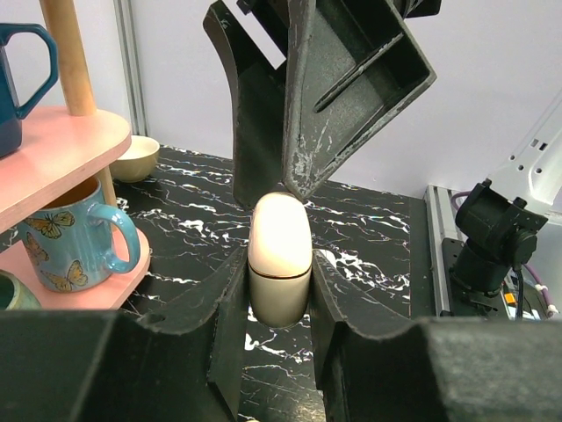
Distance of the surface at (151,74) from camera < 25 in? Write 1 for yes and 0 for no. 0
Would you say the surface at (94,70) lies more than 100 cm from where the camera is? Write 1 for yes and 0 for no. 0
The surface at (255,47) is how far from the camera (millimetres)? 203 mm
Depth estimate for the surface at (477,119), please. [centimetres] 67.1 cm
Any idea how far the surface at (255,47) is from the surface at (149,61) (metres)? 0.716 m
